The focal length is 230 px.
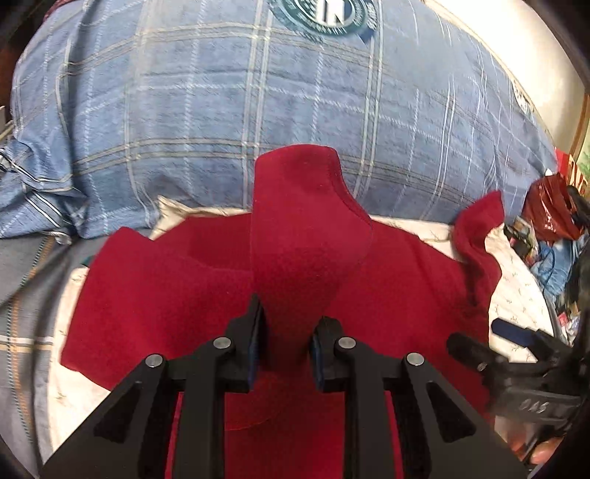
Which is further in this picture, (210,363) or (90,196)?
(90,196)

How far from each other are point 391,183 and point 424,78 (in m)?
0.18

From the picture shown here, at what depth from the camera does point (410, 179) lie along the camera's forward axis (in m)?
0.29

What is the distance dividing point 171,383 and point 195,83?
0.26m

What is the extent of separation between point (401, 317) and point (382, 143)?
0.699 feet

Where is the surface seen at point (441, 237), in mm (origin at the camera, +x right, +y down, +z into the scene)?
(275, -7, 329)

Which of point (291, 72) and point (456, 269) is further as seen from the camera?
point (456, 269)

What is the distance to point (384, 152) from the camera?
264mm

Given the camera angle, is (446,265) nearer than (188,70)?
No

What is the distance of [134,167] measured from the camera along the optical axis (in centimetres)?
20.5

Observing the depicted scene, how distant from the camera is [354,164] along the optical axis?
0.26m

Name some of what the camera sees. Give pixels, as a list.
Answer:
- red bag (549, 206)

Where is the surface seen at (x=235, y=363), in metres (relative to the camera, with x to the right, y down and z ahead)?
(-0.017, 0.041, 0.068)

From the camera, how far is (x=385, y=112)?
0.787ft

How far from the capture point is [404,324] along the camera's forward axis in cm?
18.2

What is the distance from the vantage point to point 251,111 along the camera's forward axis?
8.39 inches

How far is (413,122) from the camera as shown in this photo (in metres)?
0.25

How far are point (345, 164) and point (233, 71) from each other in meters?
0.17
